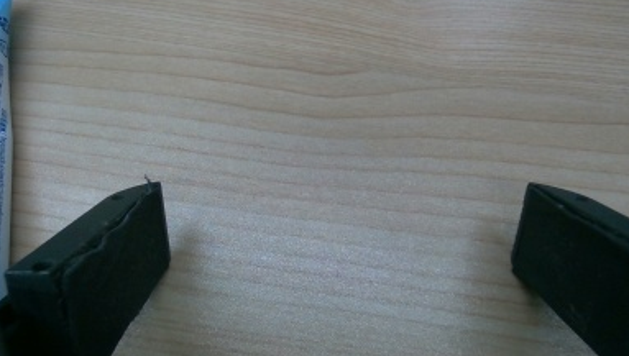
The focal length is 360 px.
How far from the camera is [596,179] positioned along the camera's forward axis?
10.7 centimetres

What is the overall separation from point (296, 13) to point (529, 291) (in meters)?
0.121

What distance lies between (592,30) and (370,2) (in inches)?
3.32

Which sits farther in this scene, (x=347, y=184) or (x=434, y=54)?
(x=434, y=54)

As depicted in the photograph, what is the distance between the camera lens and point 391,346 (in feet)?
0.287

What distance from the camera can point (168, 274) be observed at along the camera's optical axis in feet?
0.308

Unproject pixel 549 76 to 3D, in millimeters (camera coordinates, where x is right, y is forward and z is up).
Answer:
(83, 126, 36)

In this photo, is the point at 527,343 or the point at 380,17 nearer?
the point at 527,343

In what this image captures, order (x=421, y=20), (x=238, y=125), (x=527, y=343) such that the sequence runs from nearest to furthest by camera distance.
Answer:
1. (x=527, y=343)
2. (x=238, y=125)
3. (x=421, y=20)

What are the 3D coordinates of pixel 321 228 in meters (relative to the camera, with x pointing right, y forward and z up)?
(0.002, 0.100, -0.014)

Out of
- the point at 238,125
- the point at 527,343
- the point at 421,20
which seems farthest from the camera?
the point at 421,20

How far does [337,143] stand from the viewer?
0.368 feet

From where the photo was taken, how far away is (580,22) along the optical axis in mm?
138

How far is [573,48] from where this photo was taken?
131 mm

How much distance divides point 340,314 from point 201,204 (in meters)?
0.049

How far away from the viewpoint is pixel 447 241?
9.9cm

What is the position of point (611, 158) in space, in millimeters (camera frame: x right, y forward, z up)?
(91, 111, 6)

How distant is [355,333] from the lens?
8.9 centimetres

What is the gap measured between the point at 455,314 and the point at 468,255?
0.053 ft

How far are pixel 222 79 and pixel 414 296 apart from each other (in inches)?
3.62

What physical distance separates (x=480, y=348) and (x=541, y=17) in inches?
4.95

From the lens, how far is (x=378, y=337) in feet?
0.290
